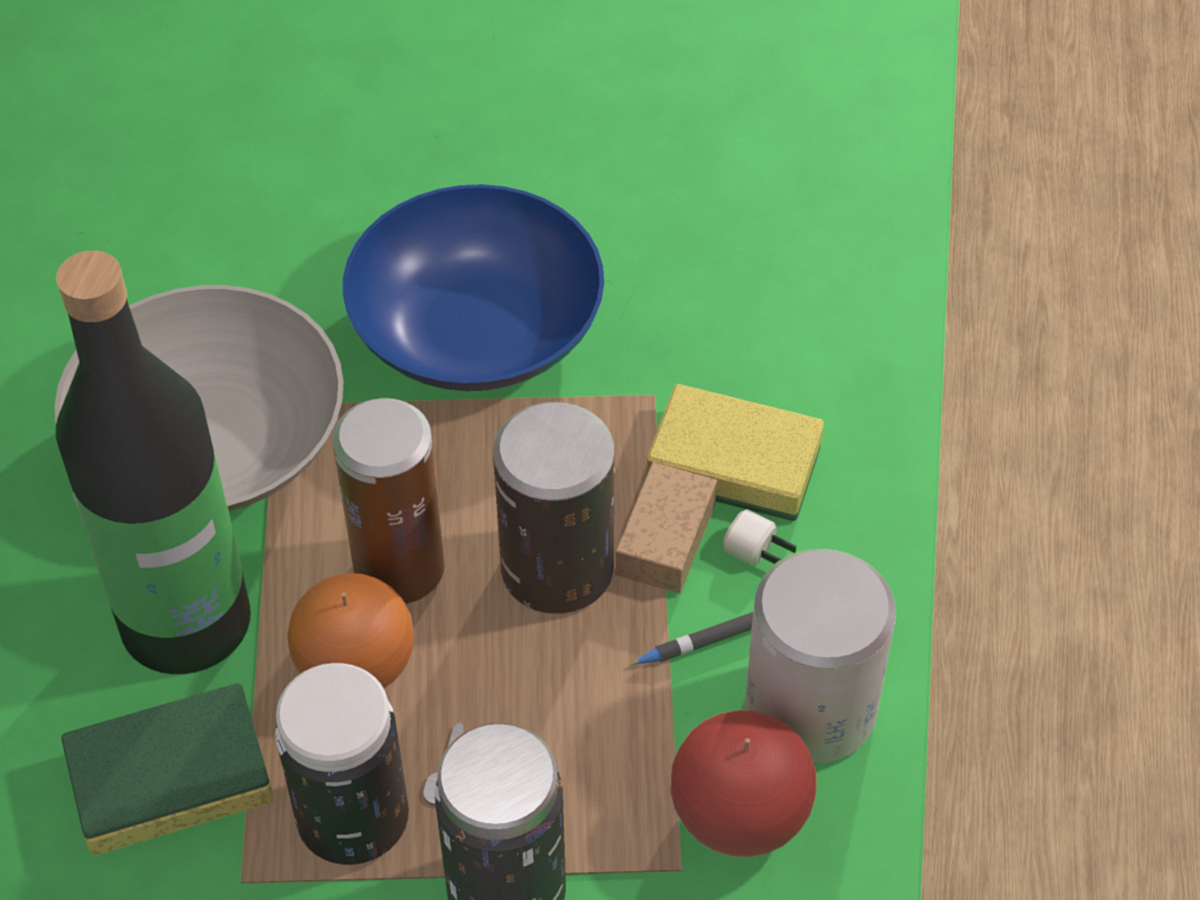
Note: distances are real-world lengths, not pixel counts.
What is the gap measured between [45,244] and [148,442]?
0.400 m

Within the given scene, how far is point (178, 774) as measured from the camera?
3.970 feet

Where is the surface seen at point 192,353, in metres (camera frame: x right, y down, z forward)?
(-0.253, -0.060, 1.401)

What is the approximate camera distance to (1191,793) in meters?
2.177

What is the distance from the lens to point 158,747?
122.0 centimetres

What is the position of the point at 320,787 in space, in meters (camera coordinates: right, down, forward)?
(-0.140, 0.170, 1.132)

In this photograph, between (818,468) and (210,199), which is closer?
(818,468)

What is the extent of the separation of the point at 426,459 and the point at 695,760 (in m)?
0.216

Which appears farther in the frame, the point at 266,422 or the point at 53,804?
the point at 266,422

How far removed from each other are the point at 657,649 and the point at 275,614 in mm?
222

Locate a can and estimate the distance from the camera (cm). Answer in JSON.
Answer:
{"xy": [390, 496], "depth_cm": 121.4}

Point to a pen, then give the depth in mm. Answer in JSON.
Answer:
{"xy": [698, 639], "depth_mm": 1279}

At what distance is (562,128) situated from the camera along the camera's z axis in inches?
60.52

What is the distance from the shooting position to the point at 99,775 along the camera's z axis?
121.0 cm

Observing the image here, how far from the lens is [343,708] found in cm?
112.9

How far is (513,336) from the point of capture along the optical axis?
1.420 meters

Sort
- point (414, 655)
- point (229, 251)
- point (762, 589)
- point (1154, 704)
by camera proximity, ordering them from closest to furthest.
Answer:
point (762, 589), point (414, 655), point (229, 251), point (1154, 704)

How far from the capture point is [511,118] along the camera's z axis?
1543 mm

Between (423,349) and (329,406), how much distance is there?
0.087m
